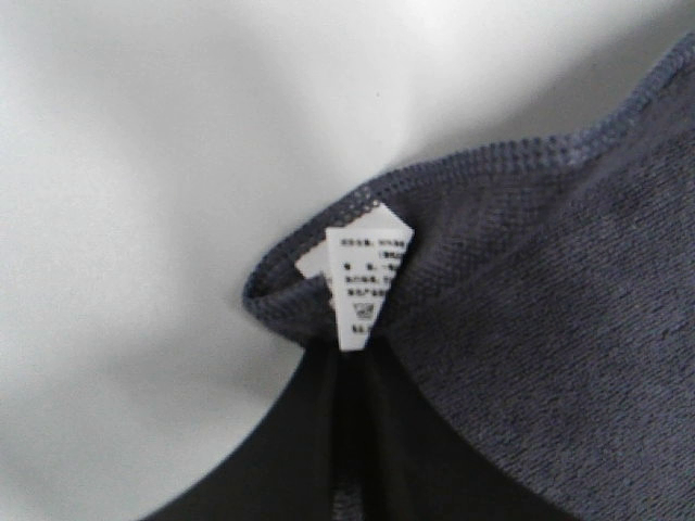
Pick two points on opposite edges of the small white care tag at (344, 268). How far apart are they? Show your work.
True size ~ 2.0 cm
Opposite edges: (307, 252), (389, 289)
Size in the image = sqrt((389 - 307)**2 + (289 - 252)**2) = 90 px
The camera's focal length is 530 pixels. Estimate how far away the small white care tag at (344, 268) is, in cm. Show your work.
Distance from the camera = focal length * true size / size in the image = 530 * 2.0 / 90 = 11.8 cm
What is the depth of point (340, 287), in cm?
11.3
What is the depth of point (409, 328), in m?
0.126
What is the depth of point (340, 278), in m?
0.113
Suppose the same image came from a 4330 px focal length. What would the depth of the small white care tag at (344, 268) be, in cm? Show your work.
Distance from the camera = focal length * true size / size in the image = 4330 * 2.0 / 90 = 96.2 cm
